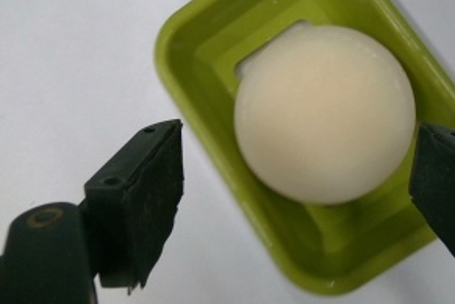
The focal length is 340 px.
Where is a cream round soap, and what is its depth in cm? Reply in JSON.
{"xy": [326, 115], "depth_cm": 11.9}
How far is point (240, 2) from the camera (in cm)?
14.5
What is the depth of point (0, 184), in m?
0.186
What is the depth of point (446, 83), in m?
0.121
